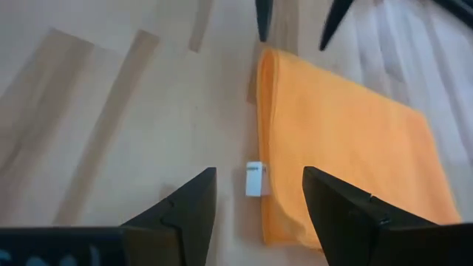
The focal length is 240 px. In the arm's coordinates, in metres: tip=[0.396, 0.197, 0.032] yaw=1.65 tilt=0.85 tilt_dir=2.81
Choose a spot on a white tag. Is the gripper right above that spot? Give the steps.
White tag: at (259, 189)
Where the gripper would land: (221, 191)
Gap right in the image ≈ 0.024 m
Gap up in the image ≈ 0.002 m
Image right, in the arm's axes = (cos(yaw), sin(yaw)) = (cos(1.65), sin(1.65)) = (-0.079, 0.997)
Image up, in the arm's axes = (-sin(yaw), cos(yaw)) = (-0.997, -0.079)
Move = gap right × image right + gap up × image up = 0.024 × (-0.079, 0.997) + 0.002 × (-0.997, -0.079) = (-0.004, 0.024) m
New position = tip + move = (0.396, 0.197) + (-0.004, 0.024) = (0.392, 0.221) m
Length of the move = √((-0.004)² + 0.024²) = 0.024 m
Lined up (within 0.02 m)? 0.024 ≥ 0.02, so no
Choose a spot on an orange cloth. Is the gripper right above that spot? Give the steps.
Orange cloth: at (335, 128)
Where the gripper would land: (221, 191)
Gap right in the image ≈ 0.097 m
Gap up in the image ≈ 0.058 m
Image right, in the arm's axes = (cos(yaw), sin(yaw)) = (cos(1.65), sin(1.65)) = (-0.079, 0.997)
Image up, in the arm's axes = (-sin(yaw), cos(yaw)) = (-0.997, -0.079)
Move = gap right × image right + gap up × image up = 0.097 × (-0.079, 0.997) + 0.058 × (-0.997, -0.079) = (-0.065, 0.092) m
New position = tip + move = (0.396, 0.197) + (-0.065, 0.092) = (0.331, 0.289) m
Length of the move = √((-0.065)² + 0.092²) = 0.113 m
Lined up (within 0.02 m)? 0.113 ≥ 0.02, so no
